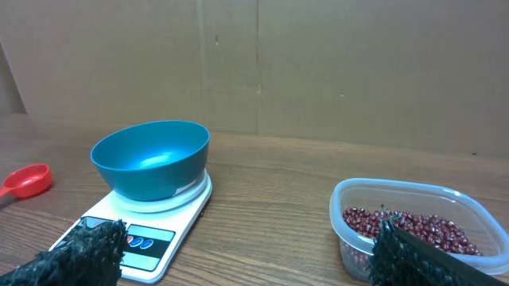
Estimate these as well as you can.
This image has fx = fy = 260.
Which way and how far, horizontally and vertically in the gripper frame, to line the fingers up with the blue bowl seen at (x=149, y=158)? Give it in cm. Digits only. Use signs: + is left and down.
(+18.3, +14.2)
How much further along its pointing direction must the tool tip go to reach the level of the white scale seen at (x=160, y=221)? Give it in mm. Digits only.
194
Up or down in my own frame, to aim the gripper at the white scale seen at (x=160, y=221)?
down
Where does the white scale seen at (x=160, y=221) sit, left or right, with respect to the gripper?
left
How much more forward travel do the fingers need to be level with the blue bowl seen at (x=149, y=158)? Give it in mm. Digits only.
325
